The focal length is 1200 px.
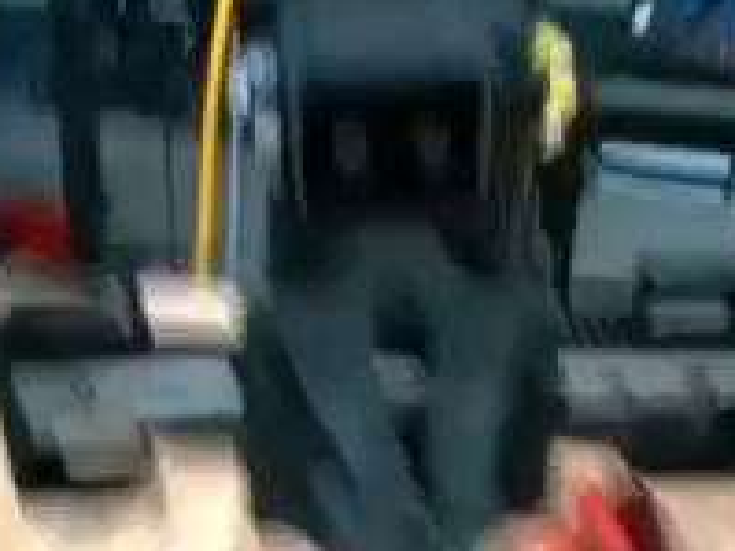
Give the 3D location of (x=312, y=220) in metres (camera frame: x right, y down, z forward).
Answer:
(-0.013, -0.012, 0.285)

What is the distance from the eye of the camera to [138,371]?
27.9 centimetres

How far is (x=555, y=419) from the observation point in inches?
10.85

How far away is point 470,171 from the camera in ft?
0.915

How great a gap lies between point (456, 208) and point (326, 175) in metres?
0.032

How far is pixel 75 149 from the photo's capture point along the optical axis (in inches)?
101.99

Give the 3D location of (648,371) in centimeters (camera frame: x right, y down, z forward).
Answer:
(6.8, 2.4, 28.8)

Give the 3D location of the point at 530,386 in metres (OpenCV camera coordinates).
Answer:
(0.035, 0.025, 0.261)

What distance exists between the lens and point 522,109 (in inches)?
10.81

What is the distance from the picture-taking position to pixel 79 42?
245.6 centimetres

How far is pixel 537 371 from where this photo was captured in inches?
10.35

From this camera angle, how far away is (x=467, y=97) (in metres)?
0.267

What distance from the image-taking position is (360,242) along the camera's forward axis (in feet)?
0.938
